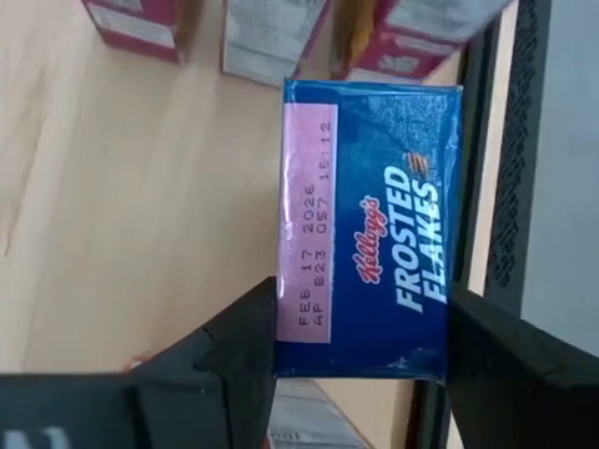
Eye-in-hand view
**The point at (539,346) or the point at (220,126), farther from camera? Answer in JSON.**
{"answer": "point at (220,126)"}

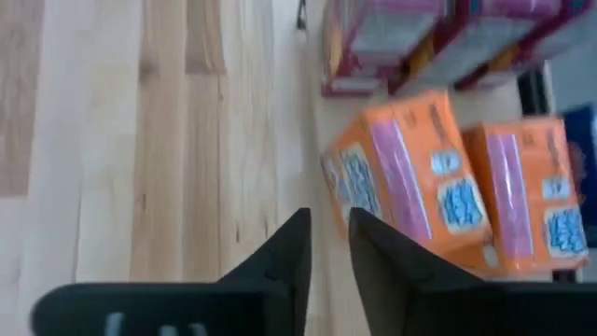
**The point at (390,243) or the point at (359,22), farther from camera? Answer in JSON.**
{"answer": "point at (359,22)"}

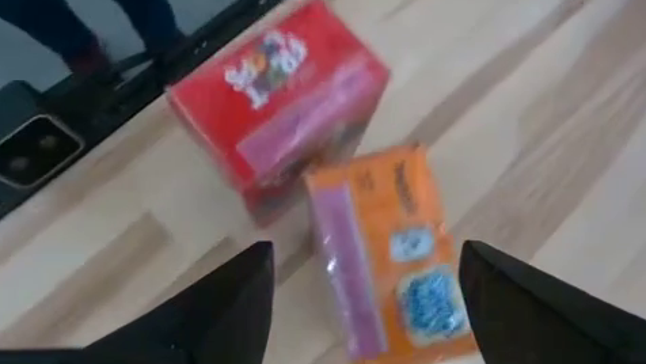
**The point at (377,156) or the point at (72,101), farther from camera? Answer in JSON.**
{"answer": "point at (72,101)"}

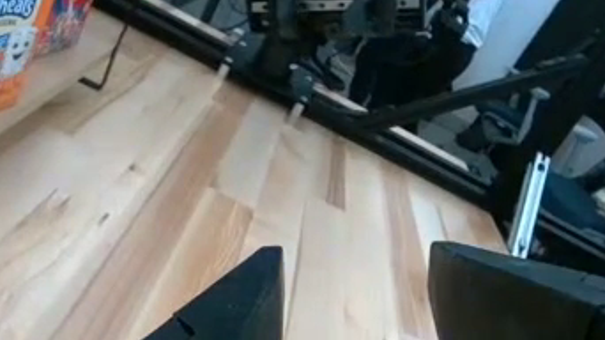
**The point at (75,321) or the point at (361,247), farther from camera? Answer in JSON.**
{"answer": "point at (361,247)"}

